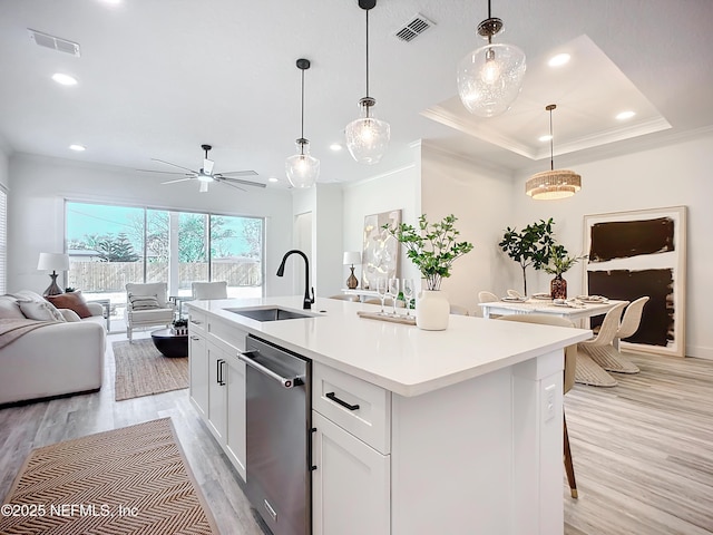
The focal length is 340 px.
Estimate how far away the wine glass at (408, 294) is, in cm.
183.6
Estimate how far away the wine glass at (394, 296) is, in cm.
194.1
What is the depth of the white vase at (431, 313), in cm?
156.7
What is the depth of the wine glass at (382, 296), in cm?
199.1
